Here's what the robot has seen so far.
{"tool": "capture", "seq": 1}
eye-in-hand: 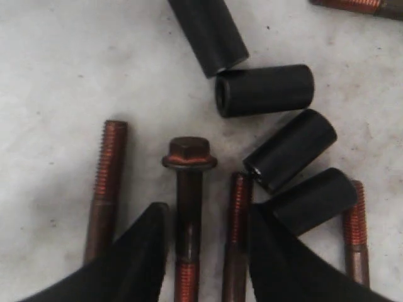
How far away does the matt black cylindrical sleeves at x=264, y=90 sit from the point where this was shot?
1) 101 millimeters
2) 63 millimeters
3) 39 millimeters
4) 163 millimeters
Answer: 1
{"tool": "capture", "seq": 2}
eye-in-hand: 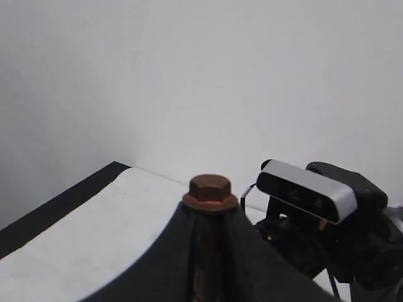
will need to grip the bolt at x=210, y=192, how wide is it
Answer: 15 millimeters
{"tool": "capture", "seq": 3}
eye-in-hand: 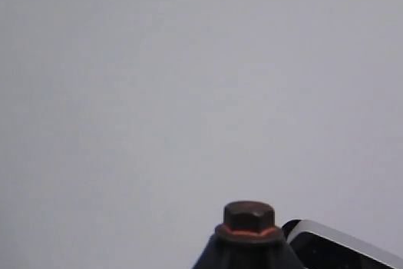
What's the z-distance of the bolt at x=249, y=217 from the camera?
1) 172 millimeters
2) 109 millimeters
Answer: 2
